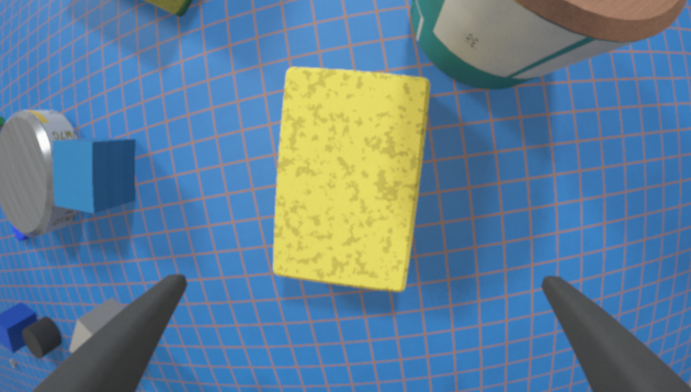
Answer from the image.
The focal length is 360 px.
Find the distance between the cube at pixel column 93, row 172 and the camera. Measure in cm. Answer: Maybe 15.9 centimeters.
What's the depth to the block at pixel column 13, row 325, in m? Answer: The camera is 0.208 meters from the block at pixel column 13, row 325.
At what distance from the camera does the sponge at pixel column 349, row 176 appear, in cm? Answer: 15.0 centimeters or so.
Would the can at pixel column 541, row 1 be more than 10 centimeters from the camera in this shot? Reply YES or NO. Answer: NO
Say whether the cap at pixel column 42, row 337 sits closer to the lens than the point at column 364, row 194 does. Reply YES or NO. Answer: NO
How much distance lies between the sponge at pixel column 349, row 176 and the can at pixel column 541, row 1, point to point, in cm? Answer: Around 10.4 centimeters, point to point.
